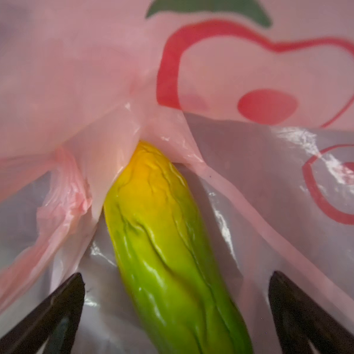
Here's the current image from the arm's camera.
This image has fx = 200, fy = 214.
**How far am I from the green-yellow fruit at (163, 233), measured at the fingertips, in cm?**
My estimate: 2.3 centimeters.

